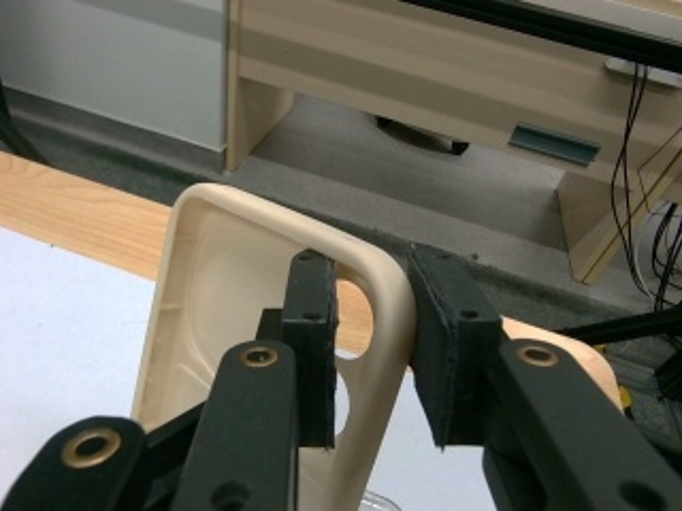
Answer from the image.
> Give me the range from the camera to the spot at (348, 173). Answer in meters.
Depth: 1.675 meters.
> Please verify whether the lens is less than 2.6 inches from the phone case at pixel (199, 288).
No.
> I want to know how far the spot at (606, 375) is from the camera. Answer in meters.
Its depth is about 0.333 meters.
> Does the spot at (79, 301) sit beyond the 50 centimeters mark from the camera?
No.
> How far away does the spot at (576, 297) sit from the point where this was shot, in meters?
Estimated at 1.384 meters.
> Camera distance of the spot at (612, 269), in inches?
59.8 inches.
